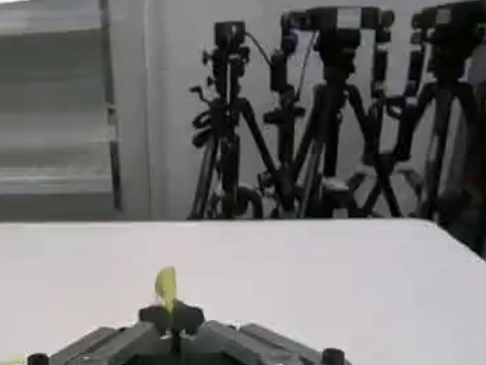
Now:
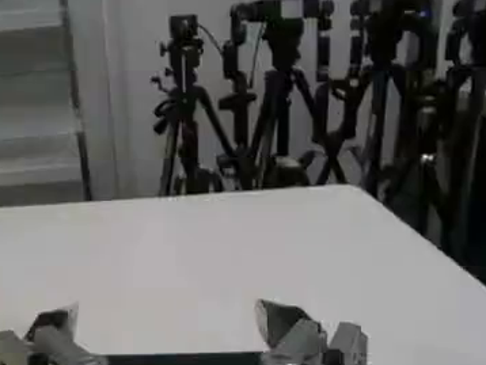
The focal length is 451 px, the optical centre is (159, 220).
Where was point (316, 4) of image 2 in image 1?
[376, 15]
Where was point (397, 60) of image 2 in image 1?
[465, 78]
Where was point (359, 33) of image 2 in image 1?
[420, 47]
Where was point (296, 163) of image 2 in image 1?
[343, 185]
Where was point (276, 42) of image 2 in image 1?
[328, 54]
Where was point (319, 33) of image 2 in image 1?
[377, 46]
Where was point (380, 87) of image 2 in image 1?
[444, 107]
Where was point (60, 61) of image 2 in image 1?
[97, 67]
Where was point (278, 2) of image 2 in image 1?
[335, 10]
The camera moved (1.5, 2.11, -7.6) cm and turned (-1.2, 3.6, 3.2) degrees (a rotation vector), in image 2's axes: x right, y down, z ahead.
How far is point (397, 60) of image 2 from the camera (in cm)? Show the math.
Match in image 1: (465, 78)
Lens distortion: small
Corrected for the turn = (465, 78) rotated by (1.2, -3.6, -3.2) degrees = (419, 58)
Disparity in x = 419 - 397 = 22 px
Pixels from centre = 419 - 159 = 260 px
Depth = (focal length × move right - pixels from centre × move ahead) / disparity = (451 × 1.5 - 260 × (-7.6)) / 22 = (676.5 - (-1976)) / 22 = 2652.5 / 22 = 120.6 cm
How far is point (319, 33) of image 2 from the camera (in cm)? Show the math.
Match in image 1: (377, 46)
Lens distortion: small
Corrected for the turn = (377, 46) rotated by (1.2, -3.6, -3.2) degrees = (335, 29)
Disparity in x = 335 - 319 = 16 px
Pixels from centre = 335 - 159 = 176 px
Depth = (focal length × move right - pixels from centre × move ahead) / disparity = (451 × 1.5 - 176 × (-7.6)) / 16 = (676.5 - (-1337.6)) / 16 = 2014.1 / 16 = 125.9 cm
